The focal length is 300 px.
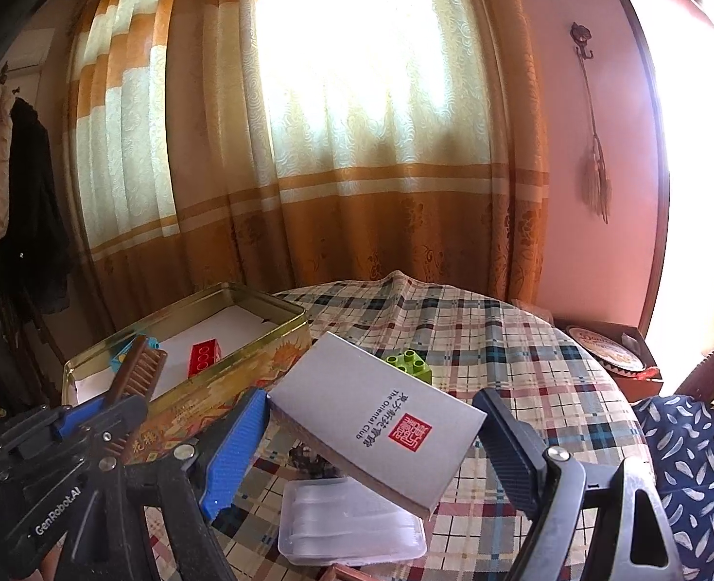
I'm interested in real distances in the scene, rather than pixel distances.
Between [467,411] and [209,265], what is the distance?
823 mm

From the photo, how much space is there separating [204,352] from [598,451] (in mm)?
371

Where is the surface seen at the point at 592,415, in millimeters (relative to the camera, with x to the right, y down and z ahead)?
(182, 93, 163)

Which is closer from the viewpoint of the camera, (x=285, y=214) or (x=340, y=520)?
(x=340, y=520)

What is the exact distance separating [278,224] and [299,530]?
0.711m

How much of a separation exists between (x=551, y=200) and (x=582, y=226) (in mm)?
119

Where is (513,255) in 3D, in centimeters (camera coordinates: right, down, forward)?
(33.7, -8.1, 58.0)

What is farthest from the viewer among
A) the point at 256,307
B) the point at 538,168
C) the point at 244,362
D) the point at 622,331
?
the point at 622,331

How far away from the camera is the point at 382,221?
692 millimetres

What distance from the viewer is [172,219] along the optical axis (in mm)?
829

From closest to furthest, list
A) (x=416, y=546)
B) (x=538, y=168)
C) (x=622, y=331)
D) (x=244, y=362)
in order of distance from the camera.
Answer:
1. (x=416, y=546)
2. (x=244, y=362)
3. (x=538, y=168)
4. (x=622, y=331)

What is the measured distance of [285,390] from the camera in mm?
110

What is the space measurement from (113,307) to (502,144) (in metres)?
1.680

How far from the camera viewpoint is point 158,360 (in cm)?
15.7

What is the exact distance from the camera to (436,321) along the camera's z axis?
345 millimetres

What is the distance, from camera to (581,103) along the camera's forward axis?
503 millimetres

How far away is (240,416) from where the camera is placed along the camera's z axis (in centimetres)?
8.9

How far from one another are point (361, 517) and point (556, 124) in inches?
34.31

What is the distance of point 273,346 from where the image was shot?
0.919ft

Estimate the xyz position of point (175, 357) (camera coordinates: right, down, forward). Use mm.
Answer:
(-231, 81, 321)

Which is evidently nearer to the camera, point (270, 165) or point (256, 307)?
point (256, 307)

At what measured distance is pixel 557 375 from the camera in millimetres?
215

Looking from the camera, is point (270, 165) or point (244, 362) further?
point (270, 165)
